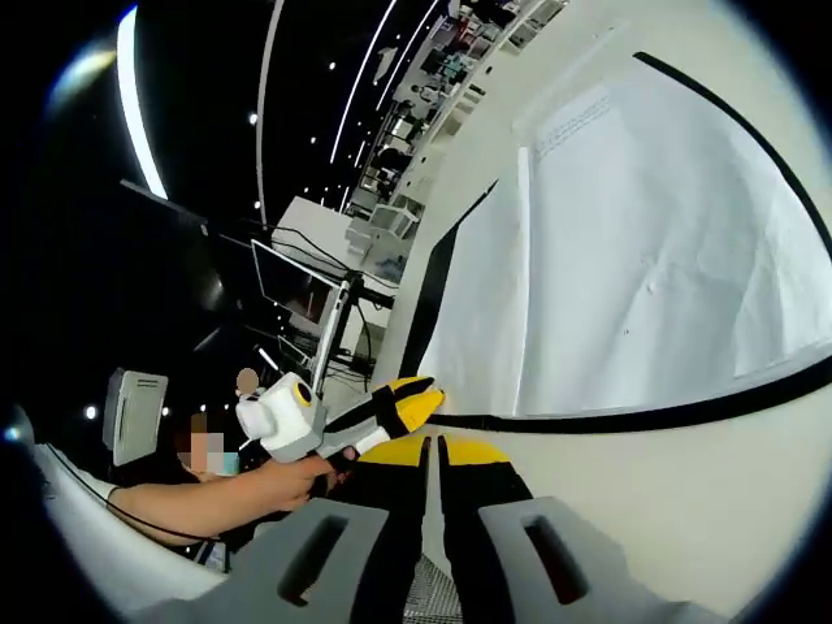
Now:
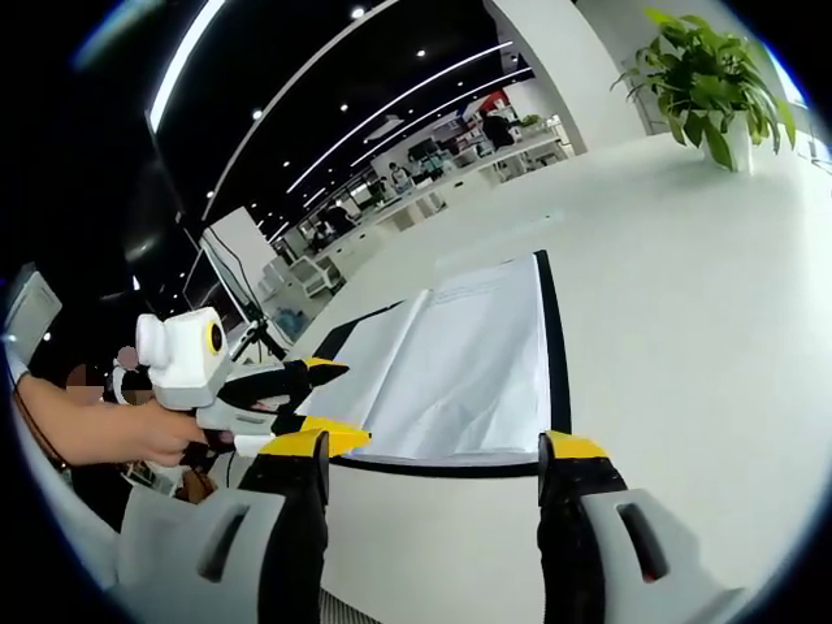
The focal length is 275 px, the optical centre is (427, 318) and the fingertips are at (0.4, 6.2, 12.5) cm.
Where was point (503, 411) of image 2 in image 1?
[786, 262]
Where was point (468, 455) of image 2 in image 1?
[763, 371]
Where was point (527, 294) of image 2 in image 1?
[664, 87]
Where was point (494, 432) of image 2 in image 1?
[794, 312]
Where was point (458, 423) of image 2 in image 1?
[706, 310]
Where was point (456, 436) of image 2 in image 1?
[723, 338]
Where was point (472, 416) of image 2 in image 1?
[738, 289]
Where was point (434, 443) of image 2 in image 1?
[677, 365]
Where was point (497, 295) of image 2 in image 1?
[624, 107]
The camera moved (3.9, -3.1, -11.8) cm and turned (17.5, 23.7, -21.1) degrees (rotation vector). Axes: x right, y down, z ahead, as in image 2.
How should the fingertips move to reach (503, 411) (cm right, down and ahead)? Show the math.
Same point in image 1: (786, 262)
Lens distortion: too large to triangulate
Depth by eye: about 18.4 cm
Right of the camera: about 5.4 cm
Down from the camera: about 6.7 cm
From the fingertips = (right, down, depth) - fingertips = (5.4, 6.7, 18.4) - (0.4, 6.2, 12.5) = (5.0, 0.5, 5.9) cm
Is that point where the fingertips would close? no
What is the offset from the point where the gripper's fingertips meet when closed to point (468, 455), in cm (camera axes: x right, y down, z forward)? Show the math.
Same point in image 1: (763, 371)
Lens distortion: too large to triangulate
Depth by eye: about 17.9 cm
Right of the camera: about 3.0 cm
Down from the camera: about 9.9 cm
From the fingertips = (right, down, depth) - fingertips = (3.0, 9.9, 17.9) - (0.4, 6.2, 12.5) = (2.6, 3.7, 5.4) cm
Is that point where the fingertips would close? no
